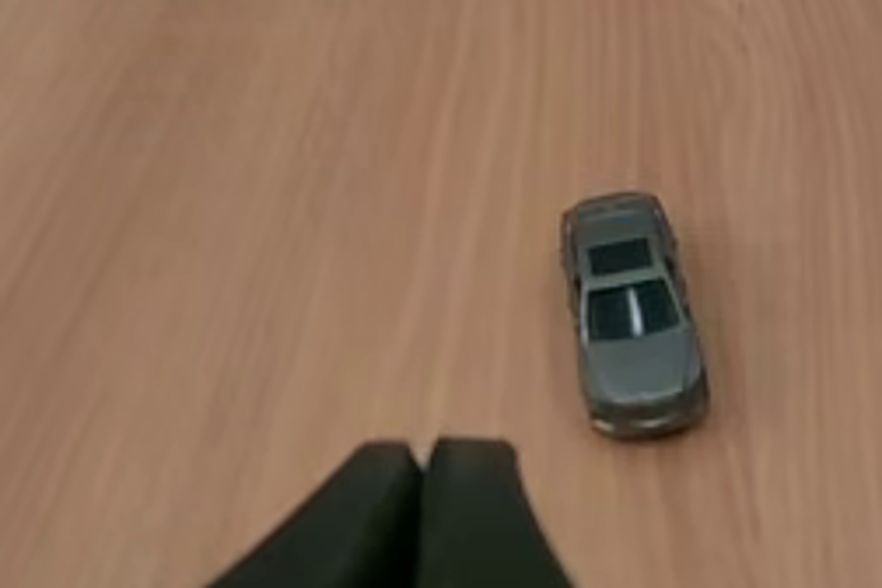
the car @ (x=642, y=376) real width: 2.4 cm
